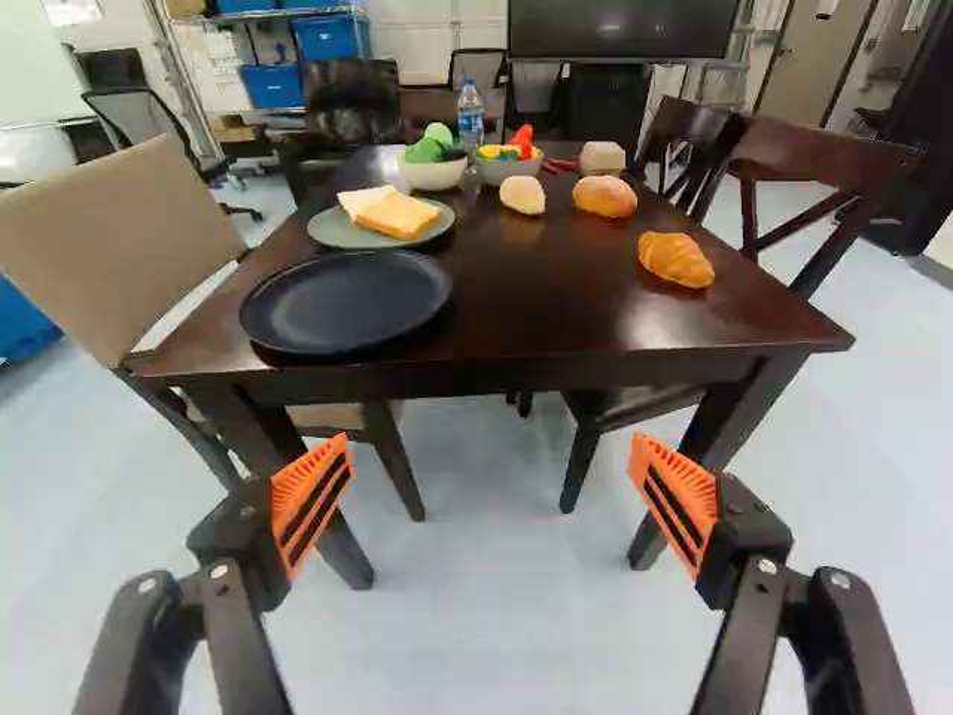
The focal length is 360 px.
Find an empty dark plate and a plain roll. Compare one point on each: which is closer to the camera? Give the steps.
Empty dark plate: at (344, 300), depth ≈ 44.0 cm
Plain roll: at (605, 197), depth ≈ 66.1 cm
Compare the depths: 44.0 < 66.1
Answer: empty dark plate
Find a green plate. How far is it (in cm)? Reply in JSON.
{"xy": [335, 227], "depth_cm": 60.3}
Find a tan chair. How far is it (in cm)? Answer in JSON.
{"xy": [112, 240], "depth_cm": 59.6}
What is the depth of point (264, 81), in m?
2.775
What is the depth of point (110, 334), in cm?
57.6
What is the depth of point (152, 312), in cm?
64.1
